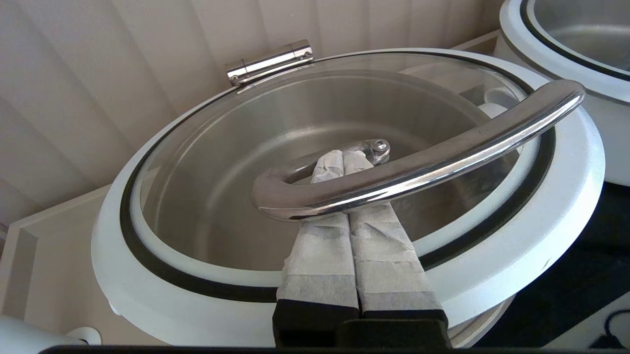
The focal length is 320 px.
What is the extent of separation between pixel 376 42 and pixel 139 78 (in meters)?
0.353

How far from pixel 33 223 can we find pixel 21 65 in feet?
0.660

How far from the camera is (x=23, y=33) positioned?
0.331 m

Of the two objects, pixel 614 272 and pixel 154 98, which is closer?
pixel 614 272

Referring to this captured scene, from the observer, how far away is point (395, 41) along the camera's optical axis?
1.736 feet

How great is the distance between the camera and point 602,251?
1.108ft

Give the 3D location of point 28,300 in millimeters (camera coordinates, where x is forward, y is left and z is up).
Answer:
(367, 332, -138)

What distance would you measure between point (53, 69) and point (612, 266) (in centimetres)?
64.3

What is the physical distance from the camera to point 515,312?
12.07 inches

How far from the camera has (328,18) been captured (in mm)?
455

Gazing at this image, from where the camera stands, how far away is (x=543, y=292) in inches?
12.45

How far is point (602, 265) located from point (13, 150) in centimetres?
68.6

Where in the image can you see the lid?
(565, 196)

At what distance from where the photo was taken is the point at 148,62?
0.396m

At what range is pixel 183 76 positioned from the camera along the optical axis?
0.424 m

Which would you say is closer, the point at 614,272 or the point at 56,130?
the point at 614,272

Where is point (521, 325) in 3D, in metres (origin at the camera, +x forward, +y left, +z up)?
(0.299, -0.195, -0.136)
